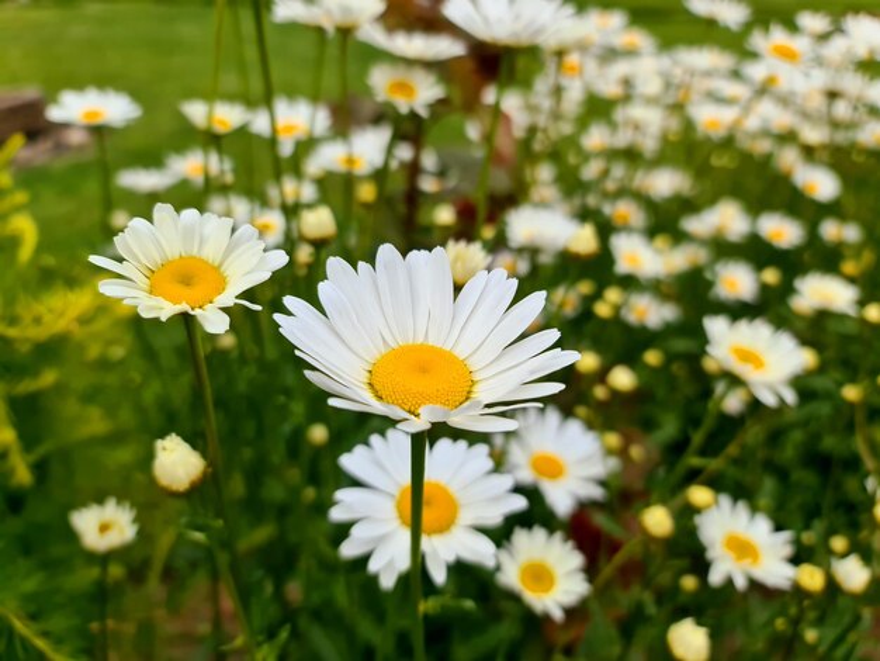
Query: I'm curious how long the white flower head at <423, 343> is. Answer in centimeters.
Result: 5.4
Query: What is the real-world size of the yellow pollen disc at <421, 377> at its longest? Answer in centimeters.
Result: 1.9
